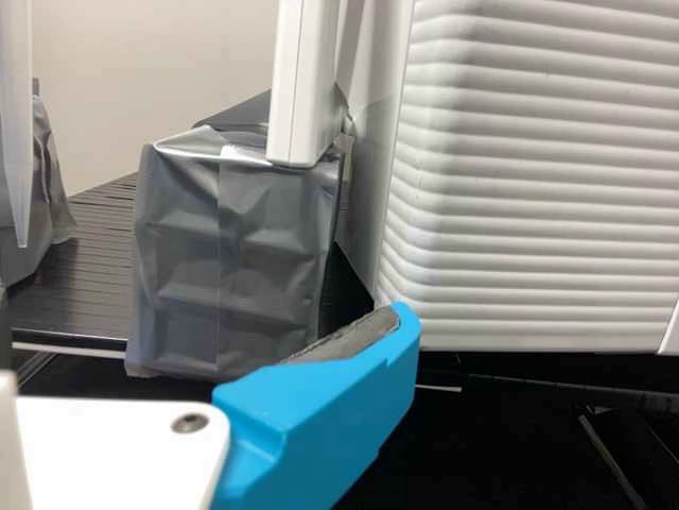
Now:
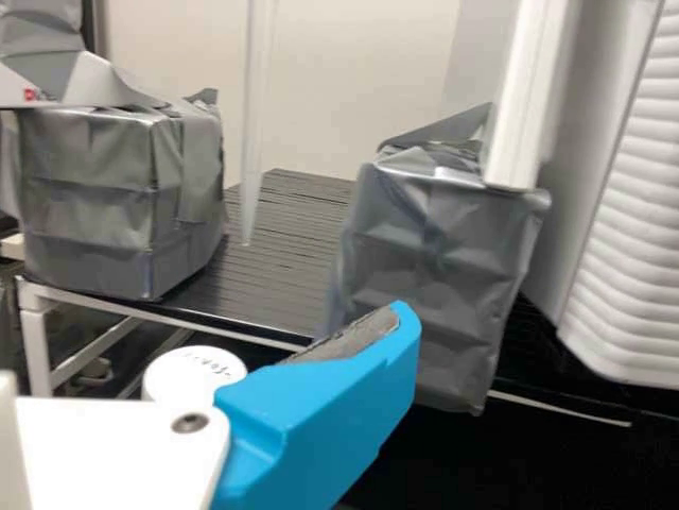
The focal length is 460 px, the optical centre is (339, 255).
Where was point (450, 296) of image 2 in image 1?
[259, 282]
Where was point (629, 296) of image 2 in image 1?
[412, 264]
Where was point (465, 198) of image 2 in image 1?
[255, 177]
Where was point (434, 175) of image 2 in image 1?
[220, 155]
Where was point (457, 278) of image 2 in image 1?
[263, 262]
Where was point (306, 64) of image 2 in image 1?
[180, 54]
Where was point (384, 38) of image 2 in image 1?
[259, 26]
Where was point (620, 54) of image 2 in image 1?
[397, 23]
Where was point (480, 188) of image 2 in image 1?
[267, 166]
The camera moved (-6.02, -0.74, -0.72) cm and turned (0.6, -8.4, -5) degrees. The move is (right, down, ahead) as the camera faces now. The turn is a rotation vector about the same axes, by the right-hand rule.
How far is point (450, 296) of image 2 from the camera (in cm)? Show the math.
Same point in image 1: (259, 282)
Lens distortion: small
With the camera's turn undone = (259, 282) rotated by (-0.6, 8.4, 5) degrees = (325, 282)
Disparity in x = 325 - 450 = -125 px
Pixels from centre = 325 - 339 = -14 px
Depth = (focal length × move right - pixels from centre × move ahead) / disparity = (460 × (-6.02) - (-14) × (-0.72)) / (-125) = (-2769.2 - 10.08) / (-125) = -2779.28 / (-125) = 22.2 cm
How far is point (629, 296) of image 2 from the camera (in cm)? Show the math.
Same point in image 1: (412, 264)
Lens distortion: small
With the camera's turn undone = (412, 264) rotated by (-0.6, 8.4, 5) degrees = (482, 279)
Disparity in x = 482 - 629 = -147 px
Pixels from centre = 482 - 339 = 143 px
Depth = (focal length × move right - pixels from centre × move ahead) / disparity = (460 × (-6.02) - 143 × (-0.72)) / (-147) = (-2769.2 - (-102.96)) / (-147) = -2666.24 / (-147) = 18.1 cm
